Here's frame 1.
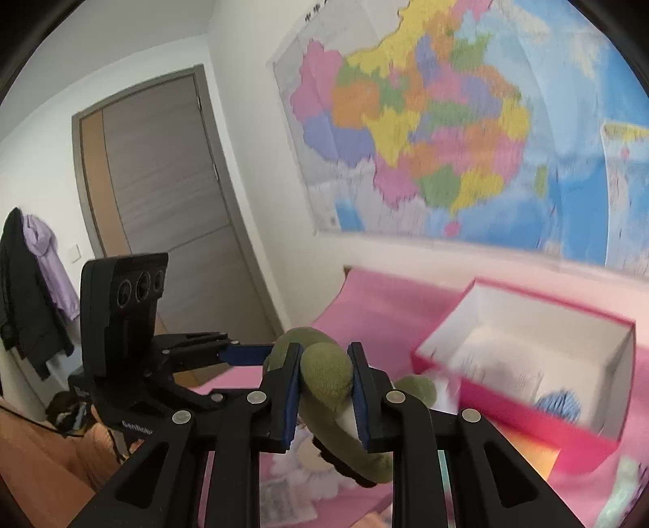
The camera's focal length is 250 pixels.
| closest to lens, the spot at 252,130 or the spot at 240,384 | the spot at 240,384 |
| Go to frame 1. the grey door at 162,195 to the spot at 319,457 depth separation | 828 millimeters |
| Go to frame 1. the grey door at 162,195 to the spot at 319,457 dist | 1407 millimeters |
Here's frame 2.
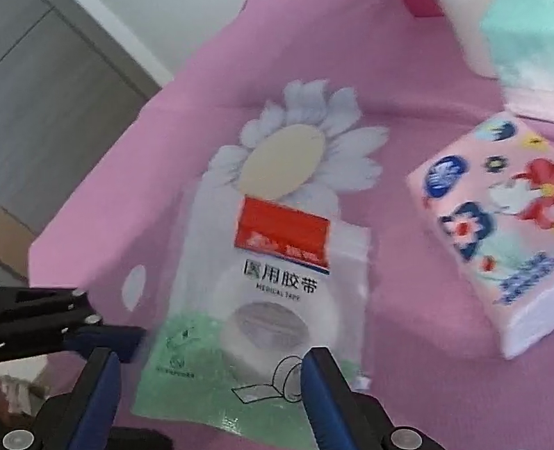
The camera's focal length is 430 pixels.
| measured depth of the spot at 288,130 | 271 millimeters |
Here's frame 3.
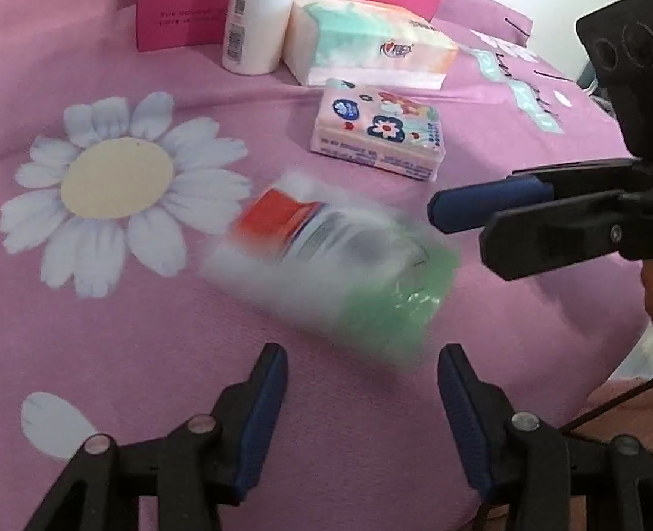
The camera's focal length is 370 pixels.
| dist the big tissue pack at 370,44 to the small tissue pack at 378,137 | 86 millimeters |
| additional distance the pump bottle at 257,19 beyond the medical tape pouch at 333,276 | 58 millimeters |
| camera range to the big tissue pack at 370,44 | 216 millimeters |
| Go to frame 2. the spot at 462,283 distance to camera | 143 millimeters |
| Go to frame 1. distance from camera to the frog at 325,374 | 95 millimeters |
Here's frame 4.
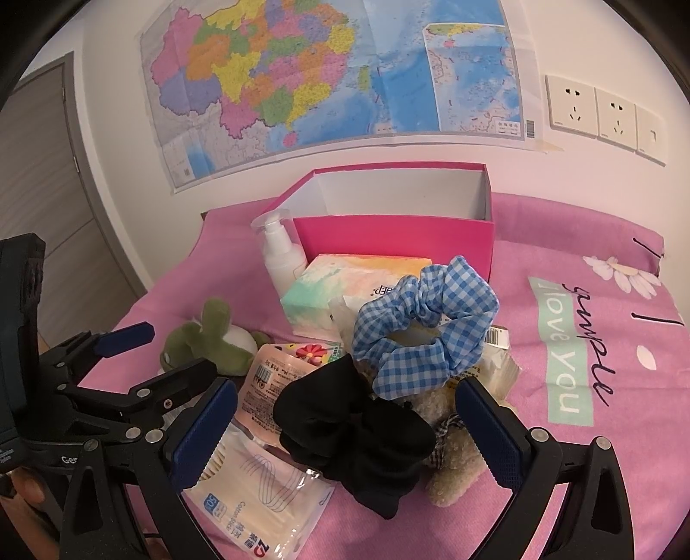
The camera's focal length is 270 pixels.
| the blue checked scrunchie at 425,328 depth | 142 millimeters |
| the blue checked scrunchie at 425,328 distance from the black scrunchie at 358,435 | 69 millimeters |
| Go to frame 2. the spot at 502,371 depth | 116 millimeters |
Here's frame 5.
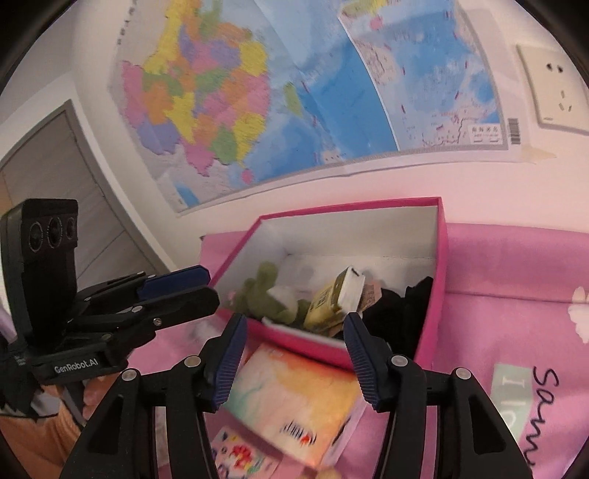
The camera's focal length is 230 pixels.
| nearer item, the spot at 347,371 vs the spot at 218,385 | the spot at 218,385 |
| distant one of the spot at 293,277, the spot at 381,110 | the spot at 293,277 |
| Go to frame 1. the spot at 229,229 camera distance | 1332 millimeters |
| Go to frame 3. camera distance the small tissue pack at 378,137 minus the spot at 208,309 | 52 millimeters |
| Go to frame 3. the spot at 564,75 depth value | 463 millimeters |
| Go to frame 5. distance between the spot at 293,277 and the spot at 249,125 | 257 millimeters |
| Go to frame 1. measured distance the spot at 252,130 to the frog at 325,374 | 1111 millimeters |
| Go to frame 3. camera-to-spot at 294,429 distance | 118 millimeters |
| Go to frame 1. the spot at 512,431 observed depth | 164 millimeters |
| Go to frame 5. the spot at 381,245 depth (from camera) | 287 millimeters |
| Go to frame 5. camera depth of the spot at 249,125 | 304 millimeters |
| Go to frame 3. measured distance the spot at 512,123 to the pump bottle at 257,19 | 241 millimeters |
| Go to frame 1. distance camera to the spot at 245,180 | 1231 millimeters |
